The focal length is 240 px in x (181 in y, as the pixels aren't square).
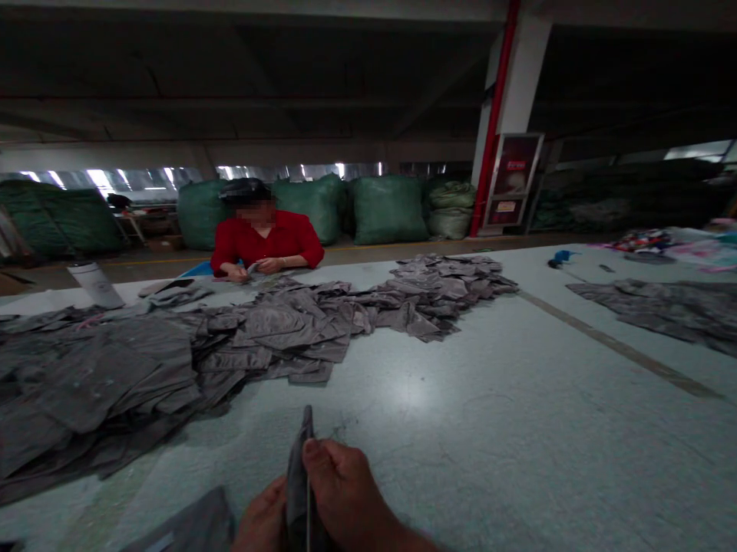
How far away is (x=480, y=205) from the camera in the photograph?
179.74 inches

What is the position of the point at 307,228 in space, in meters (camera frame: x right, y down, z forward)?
(-0.310, -0.326, 1.185)

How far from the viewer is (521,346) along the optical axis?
57.4cm

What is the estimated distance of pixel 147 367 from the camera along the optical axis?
414mm

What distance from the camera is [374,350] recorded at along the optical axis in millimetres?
575

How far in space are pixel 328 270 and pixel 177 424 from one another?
848 mm

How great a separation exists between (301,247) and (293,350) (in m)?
0.754

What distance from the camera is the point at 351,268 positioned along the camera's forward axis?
3.827ft

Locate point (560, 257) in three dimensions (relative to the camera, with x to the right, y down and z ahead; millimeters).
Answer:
(935, -123, 1135)

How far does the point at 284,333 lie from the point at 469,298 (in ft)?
1.840

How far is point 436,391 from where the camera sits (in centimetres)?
45.4

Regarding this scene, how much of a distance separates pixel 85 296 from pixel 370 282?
1083 mm

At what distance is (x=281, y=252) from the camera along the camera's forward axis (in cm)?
118.1

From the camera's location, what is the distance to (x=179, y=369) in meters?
0.417

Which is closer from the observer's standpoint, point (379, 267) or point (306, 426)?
point (306, 426)

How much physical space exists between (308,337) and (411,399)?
0.286 meters

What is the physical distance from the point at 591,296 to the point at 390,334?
74.1 cm

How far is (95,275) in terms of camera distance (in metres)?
0.832

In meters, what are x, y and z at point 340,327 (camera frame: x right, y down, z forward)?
(-0.074, 0.180, 0.626)
